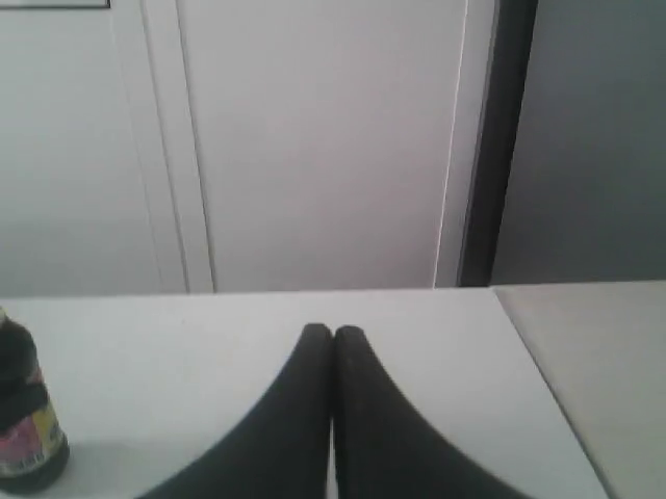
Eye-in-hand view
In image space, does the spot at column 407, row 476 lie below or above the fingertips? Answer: Below.
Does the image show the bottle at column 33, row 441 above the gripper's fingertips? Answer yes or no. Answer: No.
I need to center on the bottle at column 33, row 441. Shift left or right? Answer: left
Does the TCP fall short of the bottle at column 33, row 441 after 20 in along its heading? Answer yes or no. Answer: No.
